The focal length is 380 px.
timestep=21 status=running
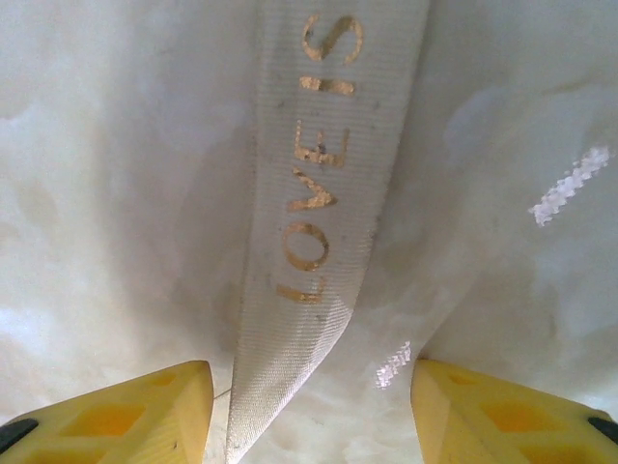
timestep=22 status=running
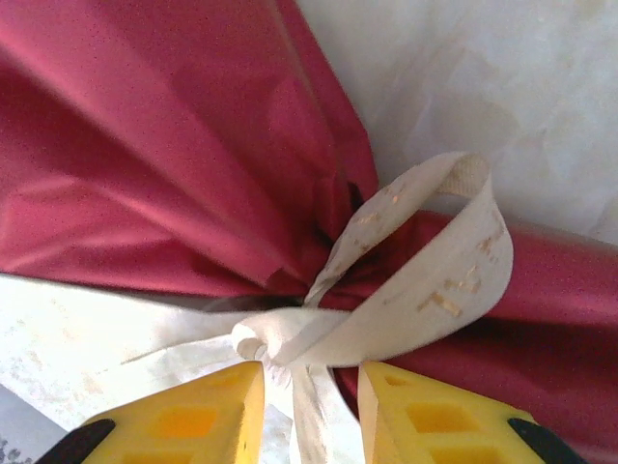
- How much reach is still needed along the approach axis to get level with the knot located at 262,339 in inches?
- 1.0 in
